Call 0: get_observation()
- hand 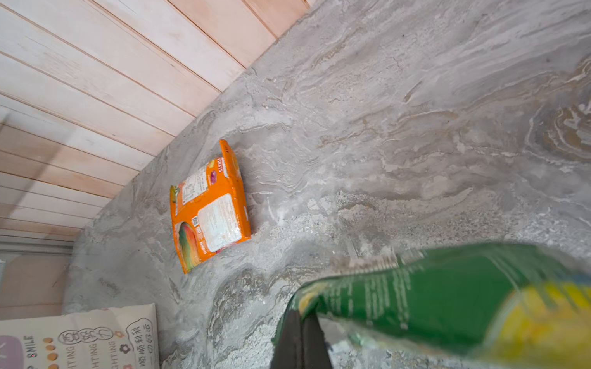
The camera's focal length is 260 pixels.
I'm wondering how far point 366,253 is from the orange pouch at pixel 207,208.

Just about 9 in.

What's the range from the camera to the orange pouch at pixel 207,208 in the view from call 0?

That's 14 in.

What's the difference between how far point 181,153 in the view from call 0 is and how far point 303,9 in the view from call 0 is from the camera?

5 in, approximately.

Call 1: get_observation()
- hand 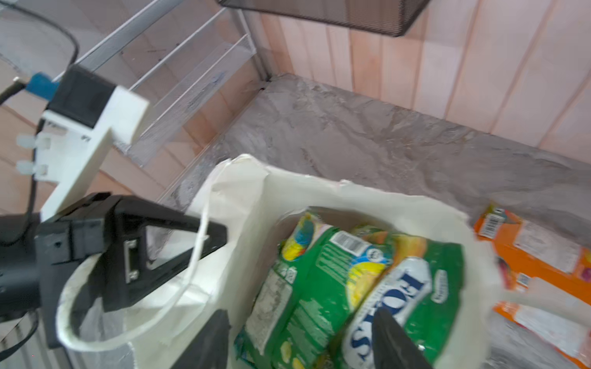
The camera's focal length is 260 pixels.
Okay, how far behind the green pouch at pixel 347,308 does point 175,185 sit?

Roughly 17 in farther from the camera.

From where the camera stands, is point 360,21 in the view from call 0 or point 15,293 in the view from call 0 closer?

Point 360,21 in the view from call 0, I think.

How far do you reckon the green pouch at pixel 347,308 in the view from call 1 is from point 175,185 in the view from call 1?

22 in

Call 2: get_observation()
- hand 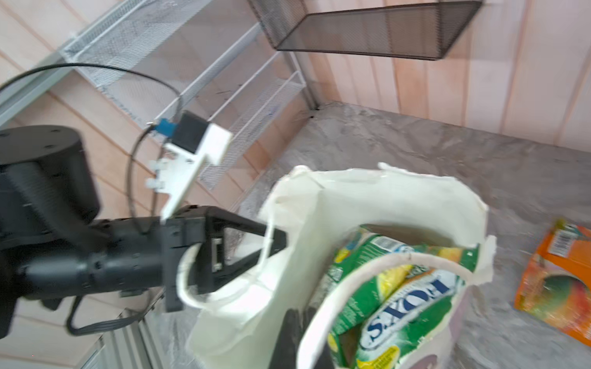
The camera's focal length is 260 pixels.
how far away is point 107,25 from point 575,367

My estimate is 31 in.

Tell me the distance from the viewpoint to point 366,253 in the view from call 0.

Roughly 9 in.

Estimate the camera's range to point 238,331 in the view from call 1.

Approximately 11 in.

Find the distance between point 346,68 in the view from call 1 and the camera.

Its depth is about 23 in.

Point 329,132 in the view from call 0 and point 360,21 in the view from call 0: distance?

Best guess: 6 in.

